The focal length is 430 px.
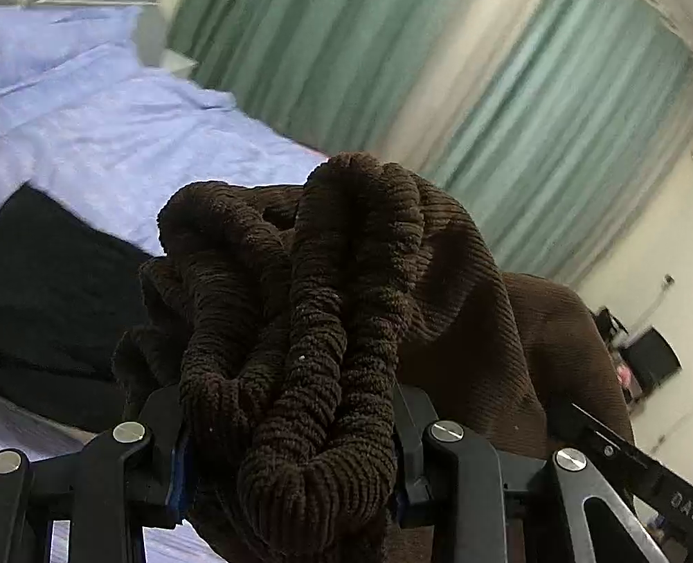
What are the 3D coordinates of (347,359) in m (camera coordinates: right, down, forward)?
(0.000, 0.016, 0.087)

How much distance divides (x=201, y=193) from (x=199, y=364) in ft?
0.162

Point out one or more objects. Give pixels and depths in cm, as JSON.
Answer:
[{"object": "folded black garment", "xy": [29, 293], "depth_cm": 38.8}, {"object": "pillow", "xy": [42, 44], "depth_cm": 65.5}]

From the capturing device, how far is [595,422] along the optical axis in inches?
7.65

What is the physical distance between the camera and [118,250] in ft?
1.687

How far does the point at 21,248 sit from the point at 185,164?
595mm

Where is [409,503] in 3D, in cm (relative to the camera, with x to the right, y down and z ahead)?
(1.3, 4.1, 7.0)

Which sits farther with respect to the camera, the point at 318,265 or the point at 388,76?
the point at 388,76

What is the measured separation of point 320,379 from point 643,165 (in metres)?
3.364

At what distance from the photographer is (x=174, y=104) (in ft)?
3.309

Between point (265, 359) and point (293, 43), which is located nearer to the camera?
point (265, 359)

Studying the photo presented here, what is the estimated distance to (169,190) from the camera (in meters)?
0.845

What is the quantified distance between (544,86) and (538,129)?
275 millimetres

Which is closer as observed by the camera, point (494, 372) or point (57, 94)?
point (494, 372)

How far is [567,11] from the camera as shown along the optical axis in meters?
1.942

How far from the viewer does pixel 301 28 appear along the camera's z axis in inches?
81.72

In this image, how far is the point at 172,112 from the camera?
0.989 meters

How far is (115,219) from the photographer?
0.655 metres
